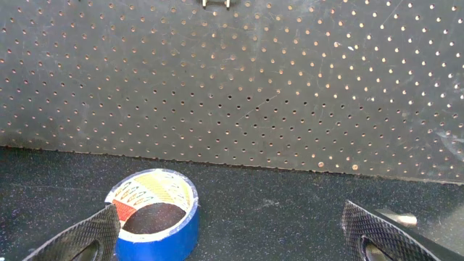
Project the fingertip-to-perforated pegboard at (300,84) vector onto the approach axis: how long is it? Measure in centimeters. around 23.2 centimeters
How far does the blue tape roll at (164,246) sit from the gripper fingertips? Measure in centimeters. around 13.7 centimeters
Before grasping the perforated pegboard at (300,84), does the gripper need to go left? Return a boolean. false
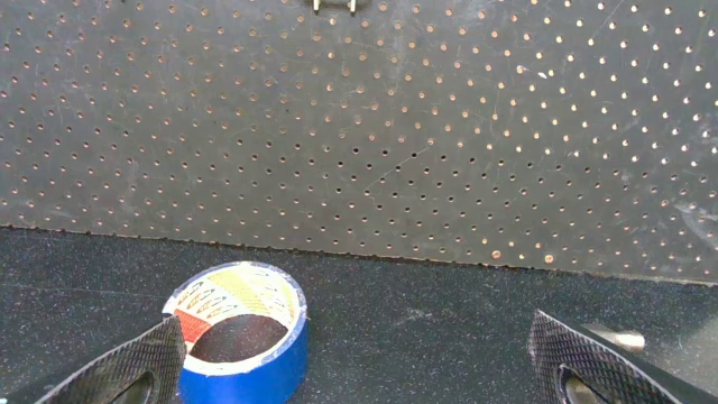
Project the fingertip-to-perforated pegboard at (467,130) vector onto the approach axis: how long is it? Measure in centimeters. around 23.2 centimeters
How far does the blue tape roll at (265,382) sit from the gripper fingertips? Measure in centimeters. around 14.1 centimeters
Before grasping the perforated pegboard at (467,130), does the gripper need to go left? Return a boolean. false
